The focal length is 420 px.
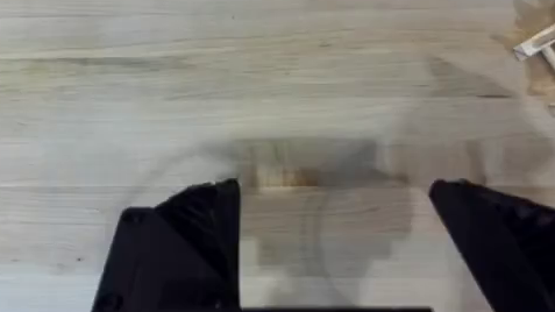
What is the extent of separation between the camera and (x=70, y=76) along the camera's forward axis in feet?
1.431

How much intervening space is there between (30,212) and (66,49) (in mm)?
177

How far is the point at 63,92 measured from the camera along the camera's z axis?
435 mm

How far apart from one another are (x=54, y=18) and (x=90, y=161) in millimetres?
161

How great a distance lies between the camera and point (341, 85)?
0.446m

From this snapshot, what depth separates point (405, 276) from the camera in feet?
1.428

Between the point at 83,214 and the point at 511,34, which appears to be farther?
the point at 511,34

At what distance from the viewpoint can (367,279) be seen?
1.422 ft

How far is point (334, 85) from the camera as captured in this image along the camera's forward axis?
0.446 metres

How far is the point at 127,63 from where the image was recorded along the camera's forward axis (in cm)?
43.9

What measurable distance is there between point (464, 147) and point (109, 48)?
0.382 metres

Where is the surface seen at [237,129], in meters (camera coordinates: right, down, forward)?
(-0.042, -0.027, 0.439)

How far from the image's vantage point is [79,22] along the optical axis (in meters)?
0.441

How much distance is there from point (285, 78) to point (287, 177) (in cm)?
10.3

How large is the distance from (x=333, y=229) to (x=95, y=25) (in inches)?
13.03

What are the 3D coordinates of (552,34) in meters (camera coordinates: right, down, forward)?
(0.272, -0.121, 0.449)

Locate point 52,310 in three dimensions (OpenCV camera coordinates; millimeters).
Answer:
(-232, 160, 419)

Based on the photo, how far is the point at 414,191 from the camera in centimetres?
44.1

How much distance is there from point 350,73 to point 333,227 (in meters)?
0.159
